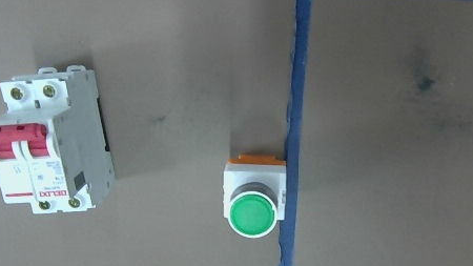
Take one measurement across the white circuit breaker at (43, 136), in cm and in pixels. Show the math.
Actual size ≈ 7.7 cm
Edges: (31, 74), (58, 212)
Apparent size = sqrt((58 - 31)^2 + (212 - 74)^2) = 141 px
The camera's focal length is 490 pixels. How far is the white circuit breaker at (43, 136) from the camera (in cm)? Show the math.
Depth = focal length * actual size / apparent size = 490 * 7.7 / 141 = 26.8 cm
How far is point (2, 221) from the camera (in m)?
0.332
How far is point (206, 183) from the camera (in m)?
0.321
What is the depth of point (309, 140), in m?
0.311
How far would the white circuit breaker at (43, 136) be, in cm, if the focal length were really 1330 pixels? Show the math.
Depth = focal length * actual size / apparent size = 1330 * 7.7 / 141 = 72.6 cm
